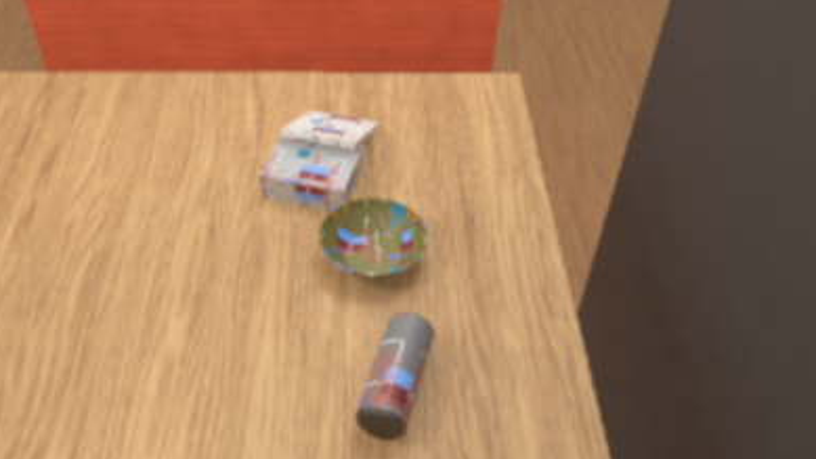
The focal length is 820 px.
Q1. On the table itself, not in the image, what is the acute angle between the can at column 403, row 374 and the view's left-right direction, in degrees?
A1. 76

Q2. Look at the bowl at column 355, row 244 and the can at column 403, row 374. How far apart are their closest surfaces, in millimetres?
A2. 63

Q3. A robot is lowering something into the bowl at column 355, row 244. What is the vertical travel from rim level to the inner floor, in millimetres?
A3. 36

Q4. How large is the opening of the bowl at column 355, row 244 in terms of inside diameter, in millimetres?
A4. 130

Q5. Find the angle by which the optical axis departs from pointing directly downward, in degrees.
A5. 46

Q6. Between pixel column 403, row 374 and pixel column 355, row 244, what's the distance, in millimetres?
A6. 244

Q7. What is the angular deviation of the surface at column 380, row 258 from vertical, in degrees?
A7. 90

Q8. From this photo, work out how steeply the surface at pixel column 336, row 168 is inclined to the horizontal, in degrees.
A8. 0

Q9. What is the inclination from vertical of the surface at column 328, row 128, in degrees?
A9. 67

